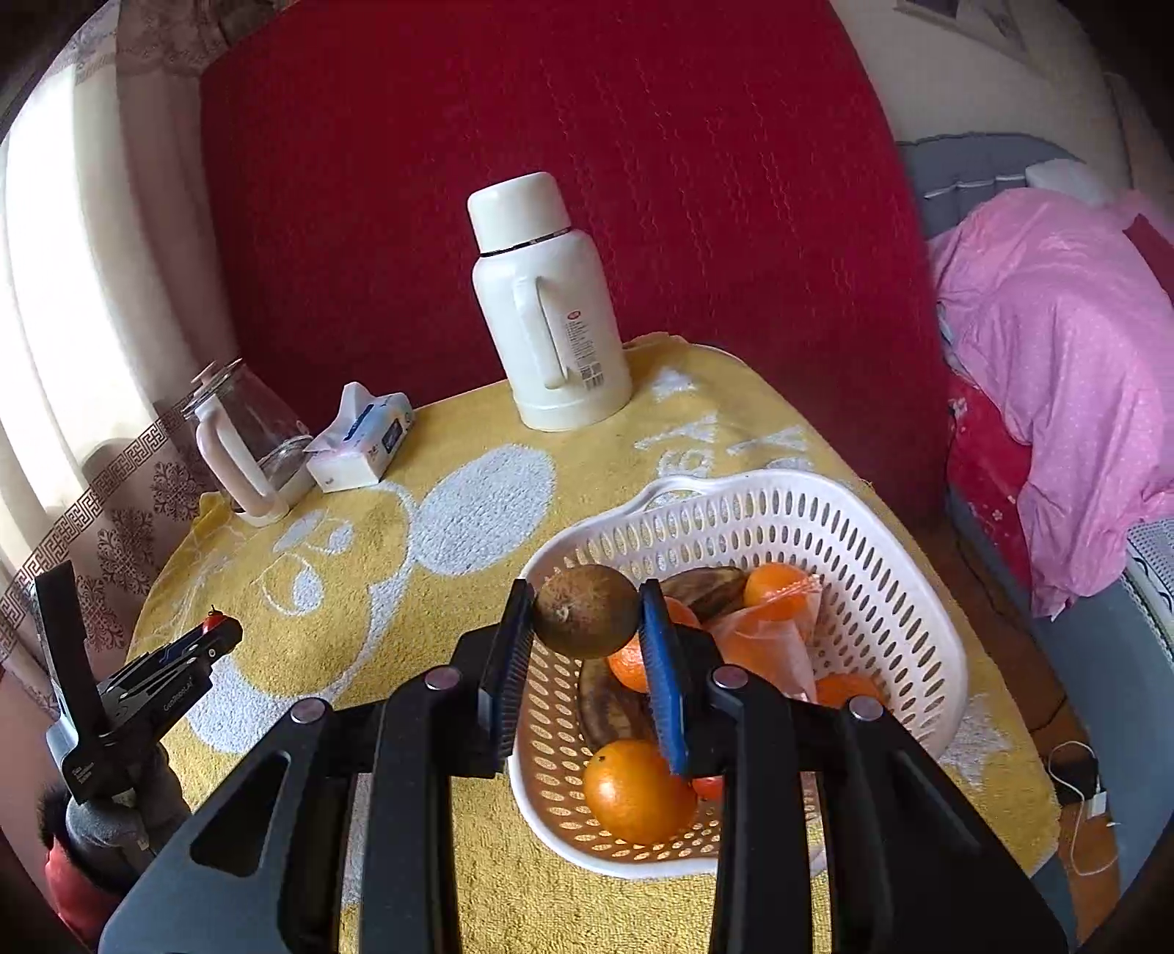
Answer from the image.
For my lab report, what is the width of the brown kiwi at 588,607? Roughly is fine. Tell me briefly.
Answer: About 0.03 meters across.
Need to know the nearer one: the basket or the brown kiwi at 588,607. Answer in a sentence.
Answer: The brown kiwi is the nearer one.
